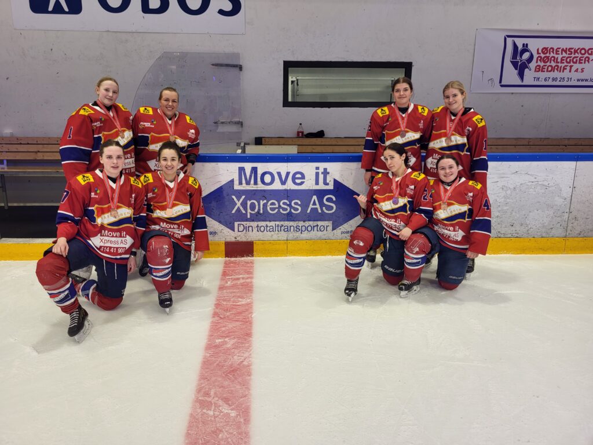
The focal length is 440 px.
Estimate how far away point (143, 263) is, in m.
4.196
